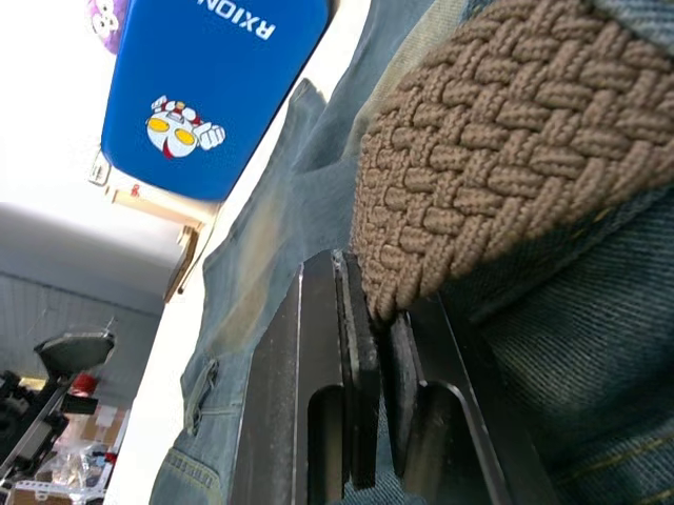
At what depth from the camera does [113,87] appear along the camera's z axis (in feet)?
1.731

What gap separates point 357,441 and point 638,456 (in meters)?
0.046

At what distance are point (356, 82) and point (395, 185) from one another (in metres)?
0.251

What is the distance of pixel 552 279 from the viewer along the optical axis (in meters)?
0.079

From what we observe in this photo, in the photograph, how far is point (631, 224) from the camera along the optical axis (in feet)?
0.224

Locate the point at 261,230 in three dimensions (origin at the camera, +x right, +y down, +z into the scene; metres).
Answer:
(-0.069, -0.016, 0.389)

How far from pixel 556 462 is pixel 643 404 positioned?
0.019 metres

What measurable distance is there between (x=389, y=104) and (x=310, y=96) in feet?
1.244

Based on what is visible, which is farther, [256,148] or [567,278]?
[256,148]

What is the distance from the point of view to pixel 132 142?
0.591m

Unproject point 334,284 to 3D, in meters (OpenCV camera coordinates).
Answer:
(0.000, 0.006, 0.070)

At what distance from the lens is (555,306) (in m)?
0.077

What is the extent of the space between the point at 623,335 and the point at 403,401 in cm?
3.9

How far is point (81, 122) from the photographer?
2.521 feet

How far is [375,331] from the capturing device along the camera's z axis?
0.220 feet

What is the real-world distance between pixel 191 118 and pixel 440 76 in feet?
1.839

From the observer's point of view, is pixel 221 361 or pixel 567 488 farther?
pixel 221 361

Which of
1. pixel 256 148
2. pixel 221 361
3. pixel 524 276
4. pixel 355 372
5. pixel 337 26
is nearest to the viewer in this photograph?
pixel 355 372

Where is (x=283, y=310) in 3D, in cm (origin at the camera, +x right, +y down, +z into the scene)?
(-0.9, 1.0, 6.9)

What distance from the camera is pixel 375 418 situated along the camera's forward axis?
0.062 m

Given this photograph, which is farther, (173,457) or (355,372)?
(173,457)

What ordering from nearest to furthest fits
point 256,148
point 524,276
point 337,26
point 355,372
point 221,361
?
point 355,372 < point 524,276 < point 221,361 < point 337,26 < point 256,148

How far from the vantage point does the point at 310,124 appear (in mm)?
390
